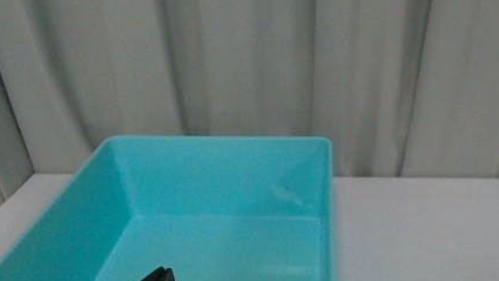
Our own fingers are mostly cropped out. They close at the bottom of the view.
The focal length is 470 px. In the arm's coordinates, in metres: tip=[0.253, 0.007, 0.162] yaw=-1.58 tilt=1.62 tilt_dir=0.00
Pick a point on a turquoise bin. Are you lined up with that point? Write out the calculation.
Turquoise bin: pixel (215, 141)
Spot straight below the gripper: below the picture
Error right in the picture ≈ -0.114 m
Error up in the picture ≈ 0.385 m
Picture right, in the arm's axes = (cos(yaw), sin(yaw)) = (cos(-1.58), sin(-1.58)) = (-0.009, -1.000)
Picture up, in the arm's axes = (-sin(yaw), cos(yaw)) = (1.000, -0.009)
Move = error right · picture right + error up · picture up = -0.114 · (-0.009, -1.000) + 0.385 · (1.000, -0.009) = (0.386, 0.111) m
Goal = tip + move = (0.253, 0.007) + (0.386, 0.111) = (0.639, 0.118) m
Distance to move = √(0.386² + 0.111²) = 0.402 m
Lined up (within 0.02 m)? 0.402 ≥ 0.02, so no
